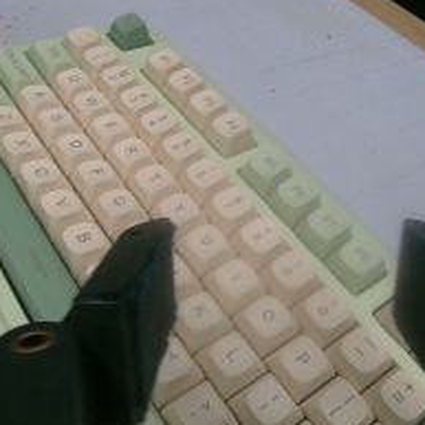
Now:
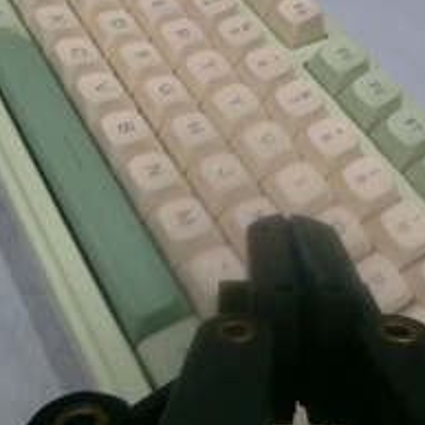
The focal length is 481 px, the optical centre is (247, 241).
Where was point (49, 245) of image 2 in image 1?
hidden
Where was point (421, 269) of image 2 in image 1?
[340, 347]
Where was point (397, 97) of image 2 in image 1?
[316, 198]
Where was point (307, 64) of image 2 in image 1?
[240, 171]
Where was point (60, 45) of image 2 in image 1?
[25, 166]
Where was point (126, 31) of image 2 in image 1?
[83, 151]
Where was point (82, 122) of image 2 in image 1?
[46, 235]
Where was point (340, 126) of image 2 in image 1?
[267, 226]
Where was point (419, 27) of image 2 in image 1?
[341, 125]
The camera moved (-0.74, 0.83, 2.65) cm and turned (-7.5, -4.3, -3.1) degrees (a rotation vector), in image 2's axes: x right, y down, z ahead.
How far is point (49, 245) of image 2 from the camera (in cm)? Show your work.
Same point in image 1: hidden, so can't triangulate
Estimated depth ≈ 13.4 cm
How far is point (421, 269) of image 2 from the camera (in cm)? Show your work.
Same point in image 1: (340, 347)
Lens distortion: small
Corrected for the turn = (340, 347) rotated by (7.5, 4.3, 3.1) degrees = (372, 289)
Shift in x = 372 - 421 = -49 px
Pixels from centre = 372 - 247 = 125 px
Depth = (focal length · move right - pixels from centre · move ahead) / shift = (481 · (-0.74) - 125 · 2.65) / (-49) = (-355.94 - 331.25) / (-49) = -687.19 / (-49) = 14.0 cm
